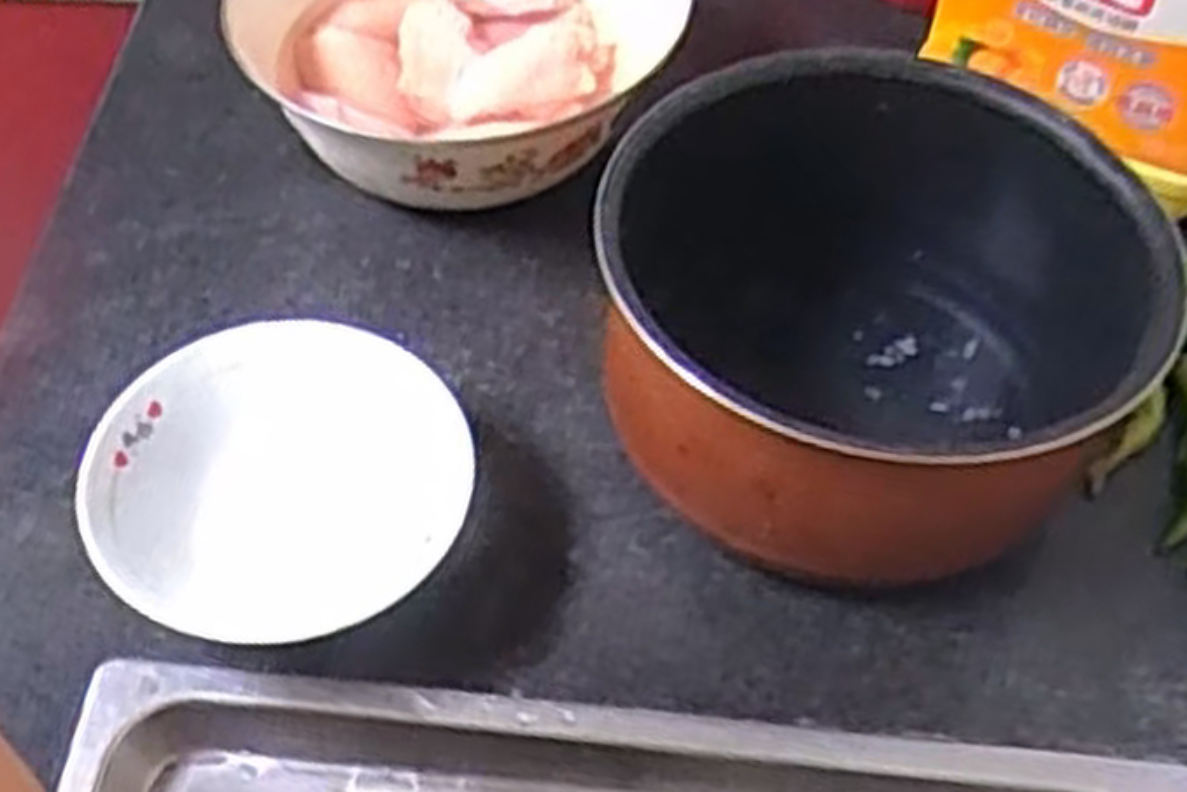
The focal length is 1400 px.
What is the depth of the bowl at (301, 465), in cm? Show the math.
Endpoints: (74, 480), (477, 477)
Physical size ≈ 16.1 cm
Size in the image = √((477 − 74)² + (480 − 477)²) = 403 px
Depth = focal length × physical size ÷ size in the image = 1400 × 16.1 ÷ 403 = 55.9 cm
